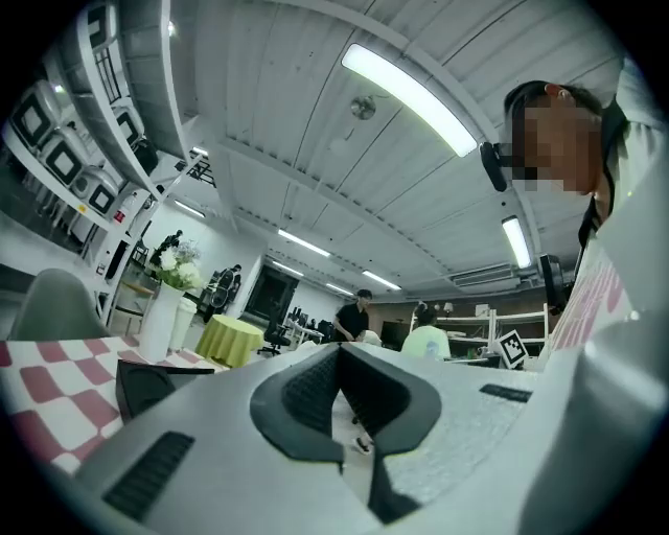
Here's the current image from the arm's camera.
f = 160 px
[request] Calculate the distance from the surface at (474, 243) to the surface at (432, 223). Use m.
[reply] 0.94
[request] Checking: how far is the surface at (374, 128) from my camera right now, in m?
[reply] 1.34
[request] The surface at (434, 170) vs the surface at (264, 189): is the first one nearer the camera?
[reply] yes
